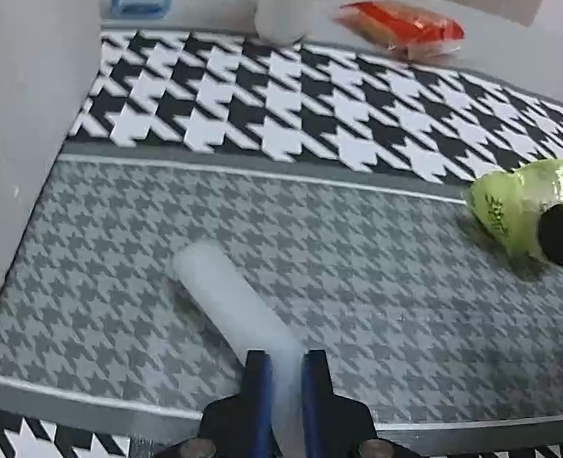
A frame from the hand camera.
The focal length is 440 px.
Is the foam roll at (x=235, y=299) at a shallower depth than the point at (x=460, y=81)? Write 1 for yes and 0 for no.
1
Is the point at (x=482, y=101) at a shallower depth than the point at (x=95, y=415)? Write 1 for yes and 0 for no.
0
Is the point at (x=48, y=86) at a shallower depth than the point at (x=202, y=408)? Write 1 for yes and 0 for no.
0
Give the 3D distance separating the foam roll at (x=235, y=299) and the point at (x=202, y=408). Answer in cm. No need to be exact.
3cm
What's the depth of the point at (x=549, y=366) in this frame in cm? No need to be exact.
15cm
